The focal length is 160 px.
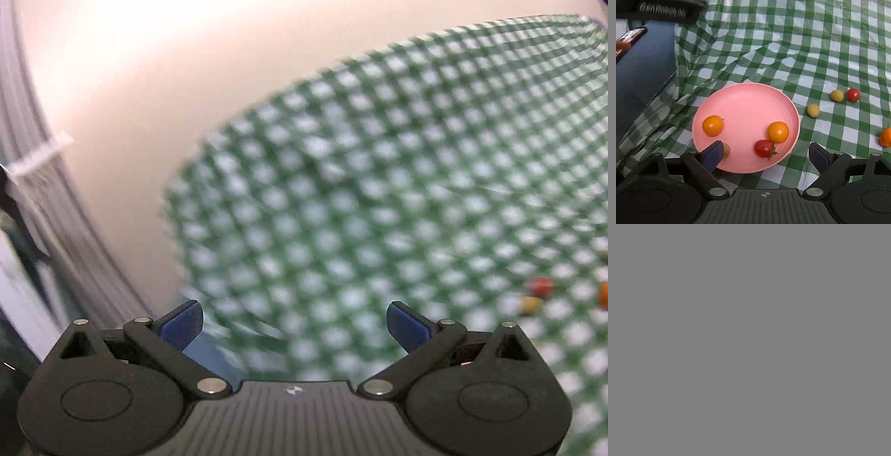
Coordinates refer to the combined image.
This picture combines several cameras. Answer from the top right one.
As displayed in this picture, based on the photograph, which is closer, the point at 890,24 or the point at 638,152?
the point at 638,152

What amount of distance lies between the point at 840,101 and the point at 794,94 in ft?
0.344

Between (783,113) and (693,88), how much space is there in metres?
0.228

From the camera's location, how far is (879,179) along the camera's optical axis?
5.3 centimetres

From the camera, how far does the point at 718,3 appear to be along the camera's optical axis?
1.474 feet

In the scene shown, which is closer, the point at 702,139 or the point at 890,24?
the point at 702,139

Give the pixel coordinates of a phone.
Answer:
(632, 34)

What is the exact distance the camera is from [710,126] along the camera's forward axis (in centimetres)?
28.7

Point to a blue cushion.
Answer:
(634, 72)

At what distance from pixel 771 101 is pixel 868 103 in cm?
23.1

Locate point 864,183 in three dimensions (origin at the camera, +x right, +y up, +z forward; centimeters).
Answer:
(4.6, -3.1, 5.3)

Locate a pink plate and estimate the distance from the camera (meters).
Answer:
(746, 99), 0.347 meters

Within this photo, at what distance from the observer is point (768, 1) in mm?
442

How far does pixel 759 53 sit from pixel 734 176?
1.087ft

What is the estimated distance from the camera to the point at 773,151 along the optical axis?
257 millimetres

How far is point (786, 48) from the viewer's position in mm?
457

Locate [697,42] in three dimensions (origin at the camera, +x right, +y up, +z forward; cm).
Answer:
(-16.9, 20.4, 44.0)

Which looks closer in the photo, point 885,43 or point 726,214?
point 726,214

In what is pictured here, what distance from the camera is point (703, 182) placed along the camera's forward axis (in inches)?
2.60

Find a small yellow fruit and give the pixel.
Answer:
(726, 150)

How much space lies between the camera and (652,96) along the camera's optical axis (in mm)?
341

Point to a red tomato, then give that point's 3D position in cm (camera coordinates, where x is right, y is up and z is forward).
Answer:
(764, 148), at (1.7, -5.9, 25.8)
